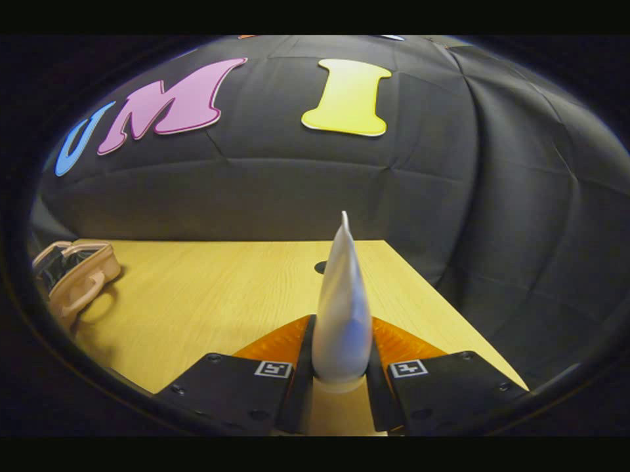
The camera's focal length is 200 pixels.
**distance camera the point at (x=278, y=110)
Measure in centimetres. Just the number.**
28.7

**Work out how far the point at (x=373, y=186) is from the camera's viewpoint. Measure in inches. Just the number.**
15.2

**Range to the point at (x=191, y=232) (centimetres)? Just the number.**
41.4

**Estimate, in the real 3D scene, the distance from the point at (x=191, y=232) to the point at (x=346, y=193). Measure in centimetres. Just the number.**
37.9

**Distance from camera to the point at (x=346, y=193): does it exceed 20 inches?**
nope

